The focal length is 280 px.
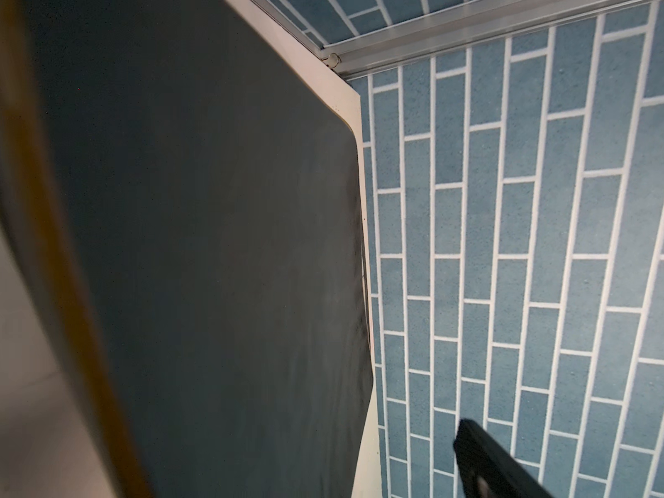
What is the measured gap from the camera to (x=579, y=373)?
0.36 metres

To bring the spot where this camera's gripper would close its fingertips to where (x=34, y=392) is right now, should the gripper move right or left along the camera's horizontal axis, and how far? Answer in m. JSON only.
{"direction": "left", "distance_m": 0.094}

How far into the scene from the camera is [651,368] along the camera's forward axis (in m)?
0.32

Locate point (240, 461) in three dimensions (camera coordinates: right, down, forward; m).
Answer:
(-0.032, 0.071, 0.095)

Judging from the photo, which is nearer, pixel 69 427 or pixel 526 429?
pixel 69 427

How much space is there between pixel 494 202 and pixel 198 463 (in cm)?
39.8

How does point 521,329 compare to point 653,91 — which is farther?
point 521,329

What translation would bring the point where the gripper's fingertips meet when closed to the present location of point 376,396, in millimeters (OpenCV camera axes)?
(80, 195, 400)

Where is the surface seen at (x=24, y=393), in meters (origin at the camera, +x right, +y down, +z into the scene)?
(-0.092, 0.040, 0.084)

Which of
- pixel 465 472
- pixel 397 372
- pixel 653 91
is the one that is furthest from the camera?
pixel 397 372

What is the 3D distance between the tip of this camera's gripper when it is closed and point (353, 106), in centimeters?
34.6

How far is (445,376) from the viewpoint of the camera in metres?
0.43

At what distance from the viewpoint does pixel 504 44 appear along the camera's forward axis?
1.098 feet

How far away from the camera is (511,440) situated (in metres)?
0.41

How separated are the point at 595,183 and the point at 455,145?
16.3cm

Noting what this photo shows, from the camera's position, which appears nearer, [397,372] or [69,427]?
[69,427]

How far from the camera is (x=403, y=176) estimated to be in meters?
0.40

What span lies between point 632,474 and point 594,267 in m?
0.29

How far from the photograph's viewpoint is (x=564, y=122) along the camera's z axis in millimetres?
322

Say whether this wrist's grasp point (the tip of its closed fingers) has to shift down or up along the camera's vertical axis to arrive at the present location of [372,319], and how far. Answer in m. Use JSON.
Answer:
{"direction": "down", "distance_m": 0.056}

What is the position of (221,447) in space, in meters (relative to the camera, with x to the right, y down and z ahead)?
(-0.032, 0.055, 0.079)

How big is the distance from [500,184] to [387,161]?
15.2 cm

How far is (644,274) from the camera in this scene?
31.3cm

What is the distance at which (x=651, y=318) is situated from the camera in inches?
12.44

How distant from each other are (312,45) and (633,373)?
562 mm

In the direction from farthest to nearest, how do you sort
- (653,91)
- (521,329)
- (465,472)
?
(521,329), (653,91), (465,472)

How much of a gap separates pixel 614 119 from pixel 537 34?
0.400 ft
